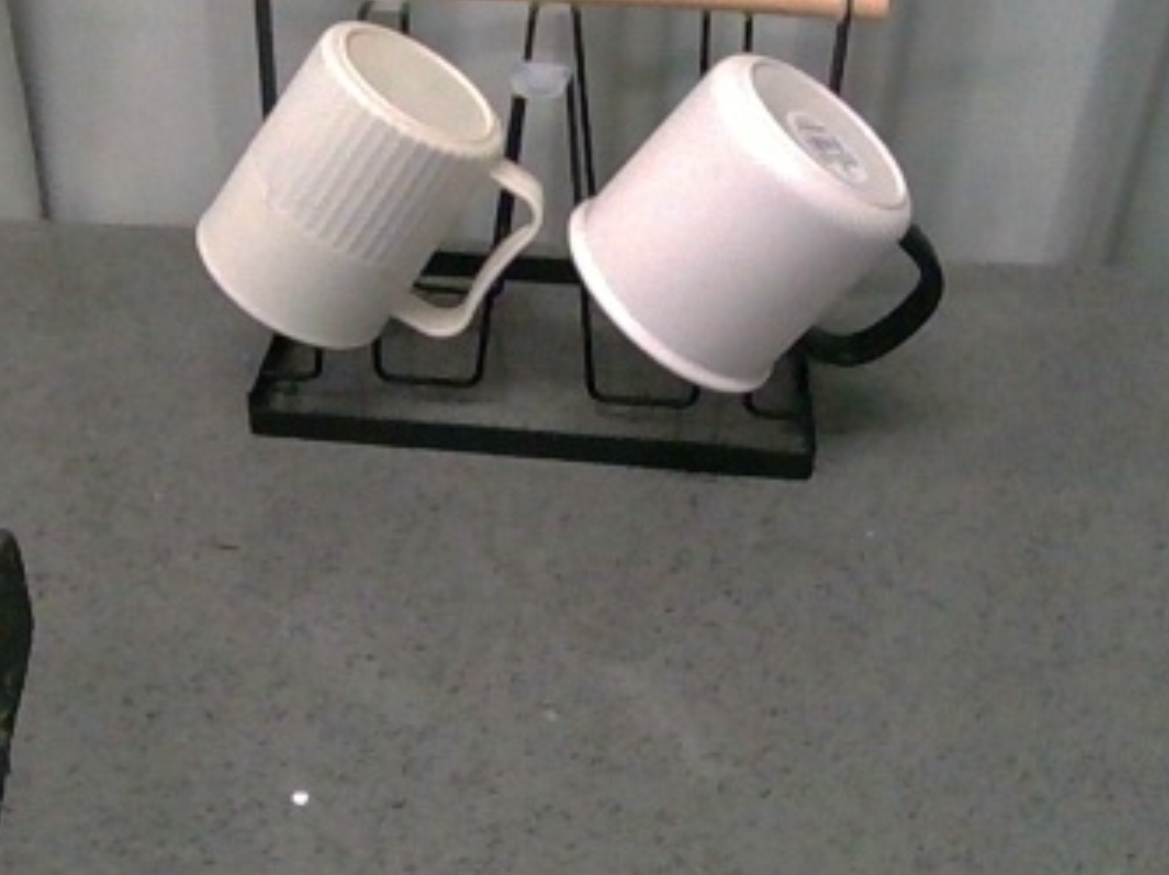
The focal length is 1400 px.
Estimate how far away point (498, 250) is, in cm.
52.2
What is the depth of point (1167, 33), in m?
0.653
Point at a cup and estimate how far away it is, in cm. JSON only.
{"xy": [362, 169], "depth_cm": 47.7}
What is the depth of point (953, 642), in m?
0.467
